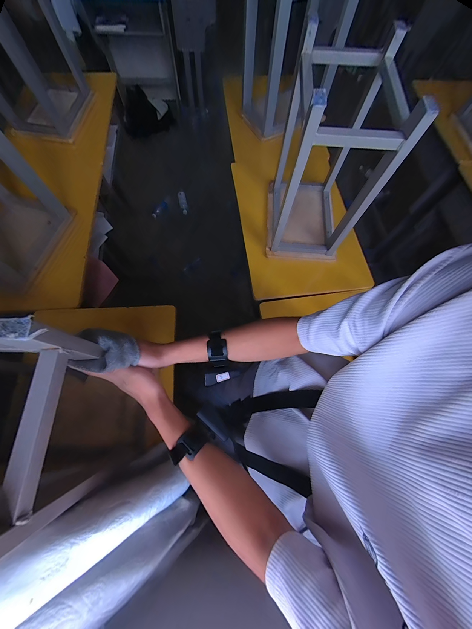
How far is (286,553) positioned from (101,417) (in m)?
0.50

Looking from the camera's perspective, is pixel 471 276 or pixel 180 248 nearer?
pixel 471 276

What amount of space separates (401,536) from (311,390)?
221 mm

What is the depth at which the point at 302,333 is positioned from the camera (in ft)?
1.26

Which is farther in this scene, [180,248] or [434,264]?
[180,248]

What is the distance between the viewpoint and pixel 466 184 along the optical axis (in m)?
1.03

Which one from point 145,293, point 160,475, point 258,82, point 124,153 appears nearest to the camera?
point 160,475

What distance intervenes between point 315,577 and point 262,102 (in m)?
1.30

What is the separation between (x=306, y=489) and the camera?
0.37 m

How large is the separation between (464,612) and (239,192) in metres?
0.96

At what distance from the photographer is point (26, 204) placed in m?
0.77

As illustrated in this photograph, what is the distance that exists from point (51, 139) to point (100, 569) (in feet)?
4.25

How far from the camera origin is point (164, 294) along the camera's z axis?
1.48m

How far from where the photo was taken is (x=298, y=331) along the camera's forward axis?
39.4 centimetres

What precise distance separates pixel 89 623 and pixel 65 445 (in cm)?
28.6

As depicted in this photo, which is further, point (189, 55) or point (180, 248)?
point (189, 55)

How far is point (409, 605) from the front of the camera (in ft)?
0.54

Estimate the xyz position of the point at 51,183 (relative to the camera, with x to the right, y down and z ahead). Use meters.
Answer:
(-0.680, -0.485, 0.819)

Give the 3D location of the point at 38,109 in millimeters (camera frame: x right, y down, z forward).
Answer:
(-775, -805, 871)

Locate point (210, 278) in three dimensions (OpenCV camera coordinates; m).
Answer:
(-0.185, -0.260, 1.585)

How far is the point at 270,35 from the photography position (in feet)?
2.44

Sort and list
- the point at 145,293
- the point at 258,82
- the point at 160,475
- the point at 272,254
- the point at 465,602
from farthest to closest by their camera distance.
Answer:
the point at 145,293 > the point at 258,82 > the point at 272,254 > the point at 160,475 > the point at 465,602

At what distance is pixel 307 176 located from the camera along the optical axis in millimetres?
1014
